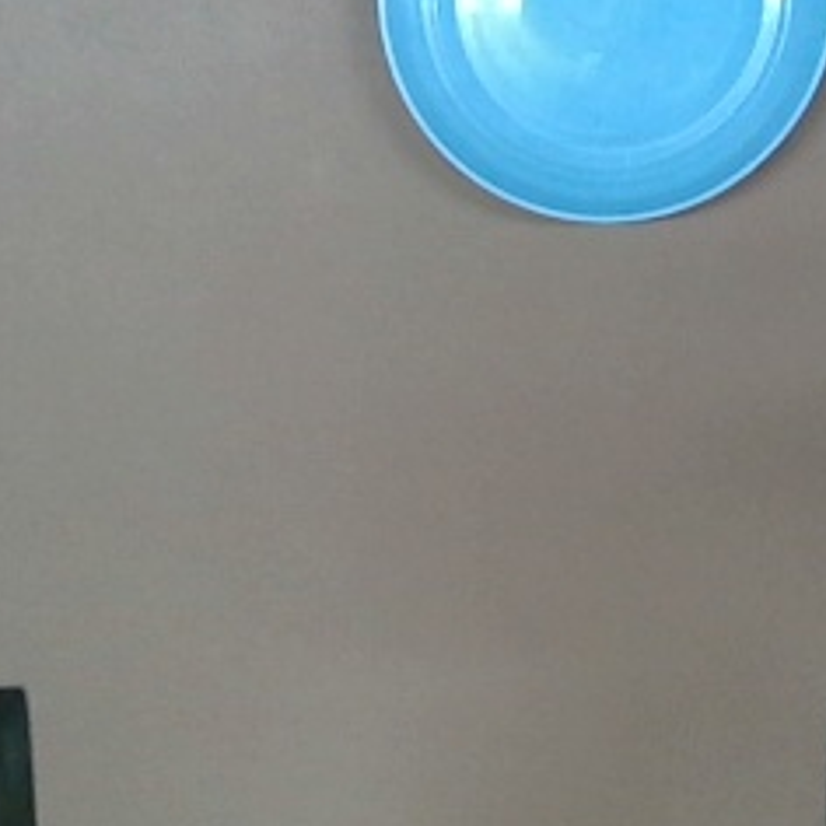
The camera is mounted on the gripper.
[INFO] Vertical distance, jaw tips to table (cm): 47.1
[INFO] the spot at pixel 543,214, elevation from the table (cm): 2.5
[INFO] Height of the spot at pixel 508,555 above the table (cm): 0.0
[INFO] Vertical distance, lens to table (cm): 62.5
